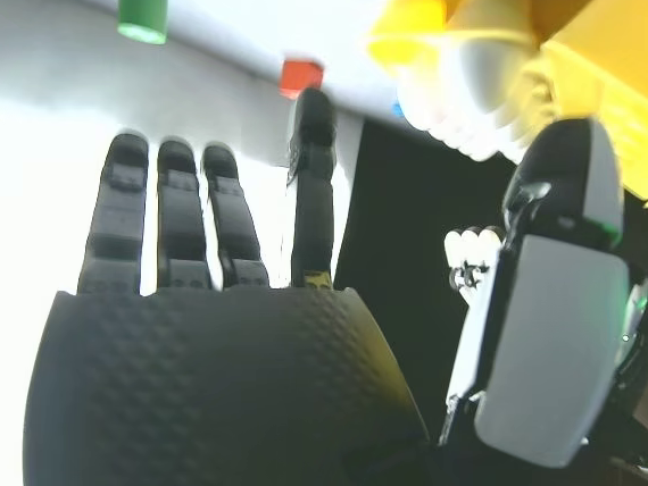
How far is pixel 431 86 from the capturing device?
0.811ft

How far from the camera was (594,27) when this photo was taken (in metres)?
0.159

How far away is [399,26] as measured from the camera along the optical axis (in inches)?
8.09

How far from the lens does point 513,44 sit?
0.184 meters

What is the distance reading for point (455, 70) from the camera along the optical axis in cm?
19.5

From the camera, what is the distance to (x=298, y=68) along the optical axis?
42.1 cm

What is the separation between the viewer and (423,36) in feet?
0.664

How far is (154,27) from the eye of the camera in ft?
0.835
